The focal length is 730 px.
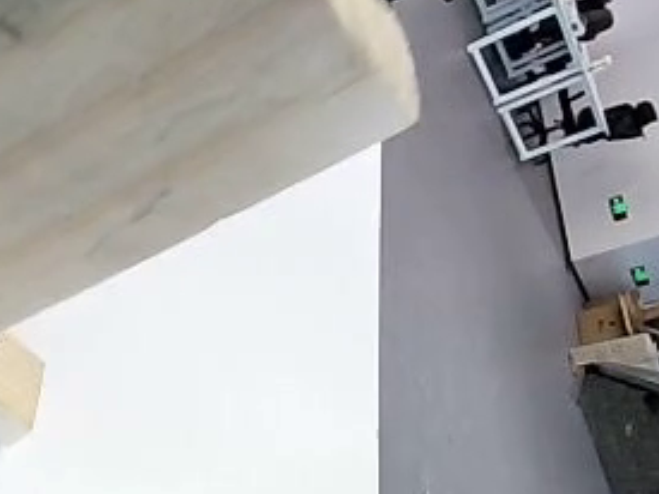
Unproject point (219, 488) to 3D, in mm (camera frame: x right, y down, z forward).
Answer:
(-65, 146, 425)

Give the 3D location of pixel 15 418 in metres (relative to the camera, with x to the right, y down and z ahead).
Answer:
(-0.124, 0.067, 0.268)

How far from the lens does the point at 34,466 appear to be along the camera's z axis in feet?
1.008

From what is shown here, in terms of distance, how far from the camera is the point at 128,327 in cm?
40.0

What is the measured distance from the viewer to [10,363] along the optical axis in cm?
27.3

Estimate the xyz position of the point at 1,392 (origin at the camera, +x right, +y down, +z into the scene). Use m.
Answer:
(-0.127, 0.055, 0.264)

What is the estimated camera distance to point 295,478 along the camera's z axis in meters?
0.505

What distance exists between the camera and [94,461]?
0.341 meters

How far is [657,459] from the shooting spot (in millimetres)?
86

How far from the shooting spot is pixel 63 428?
0.331 meters

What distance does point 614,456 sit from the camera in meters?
0.095

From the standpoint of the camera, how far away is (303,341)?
1.917 feet
